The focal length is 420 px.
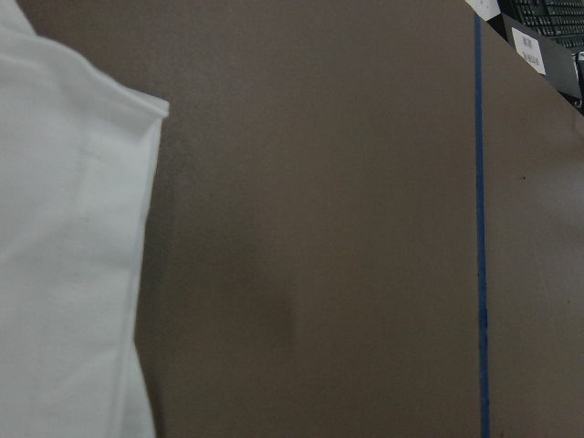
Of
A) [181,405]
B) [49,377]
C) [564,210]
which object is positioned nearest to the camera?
[49,377]

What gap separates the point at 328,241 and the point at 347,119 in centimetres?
7.6

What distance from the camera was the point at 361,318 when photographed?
0.227 meters

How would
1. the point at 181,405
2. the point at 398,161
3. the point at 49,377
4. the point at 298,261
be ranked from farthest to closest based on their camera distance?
the point at 398,161
the point at 298,261
the point at 181,405
the point at 49,377

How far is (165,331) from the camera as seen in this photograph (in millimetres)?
161

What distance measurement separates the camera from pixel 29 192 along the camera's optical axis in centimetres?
14.0

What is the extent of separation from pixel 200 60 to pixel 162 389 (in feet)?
0.457

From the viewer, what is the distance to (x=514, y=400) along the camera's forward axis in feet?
1.012

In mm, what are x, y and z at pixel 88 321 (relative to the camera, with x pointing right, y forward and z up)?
(-70, 145, -36)

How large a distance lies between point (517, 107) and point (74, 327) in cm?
41.0

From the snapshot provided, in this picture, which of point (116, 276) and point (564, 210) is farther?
point (564, 210)

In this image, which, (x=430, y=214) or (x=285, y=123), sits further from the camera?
(x=430, y=214)

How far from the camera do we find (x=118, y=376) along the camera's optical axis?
0.483ft

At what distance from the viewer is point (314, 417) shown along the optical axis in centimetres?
19.6

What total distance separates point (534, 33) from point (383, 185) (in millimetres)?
454

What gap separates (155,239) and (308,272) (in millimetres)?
78

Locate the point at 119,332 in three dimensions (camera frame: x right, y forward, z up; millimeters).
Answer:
(-62, 150, -41)

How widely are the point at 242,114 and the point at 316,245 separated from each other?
0.074 metres

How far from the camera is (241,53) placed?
0.677ft

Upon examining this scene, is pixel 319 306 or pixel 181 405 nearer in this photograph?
pixel 181 405

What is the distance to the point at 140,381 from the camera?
0.152 meters

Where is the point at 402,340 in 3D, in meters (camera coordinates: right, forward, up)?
(0.063, 0.244, -0.071)

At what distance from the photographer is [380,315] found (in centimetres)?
23.6
